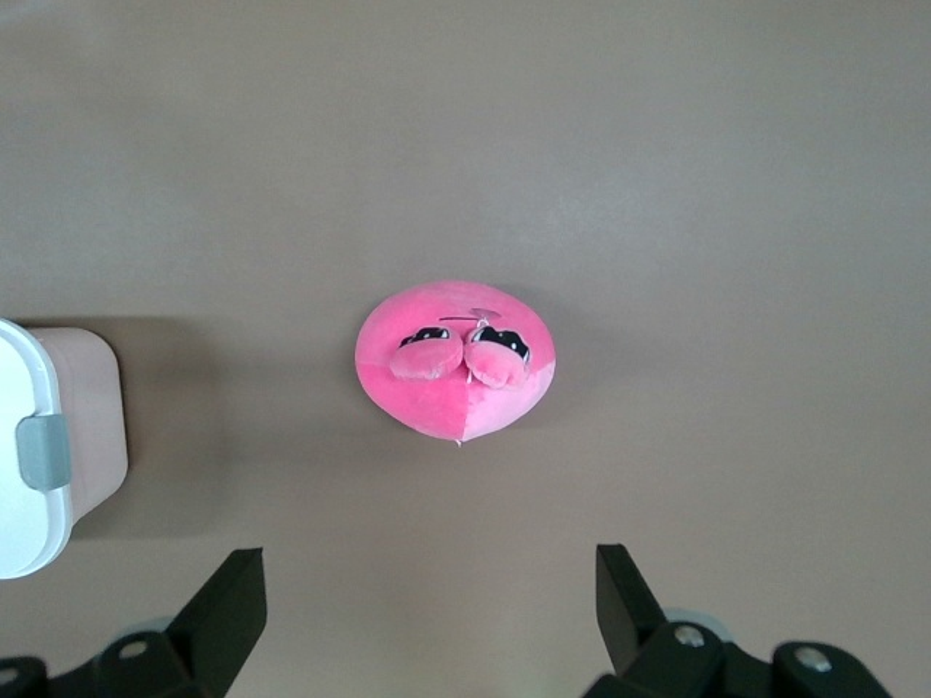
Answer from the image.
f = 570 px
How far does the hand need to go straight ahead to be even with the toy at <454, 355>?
274 mm ahead.
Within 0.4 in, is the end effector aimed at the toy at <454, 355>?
nope
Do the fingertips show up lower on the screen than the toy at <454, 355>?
Yep.
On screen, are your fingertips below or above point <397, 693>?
In the camera image, the fingertips are above point <397, 693>.
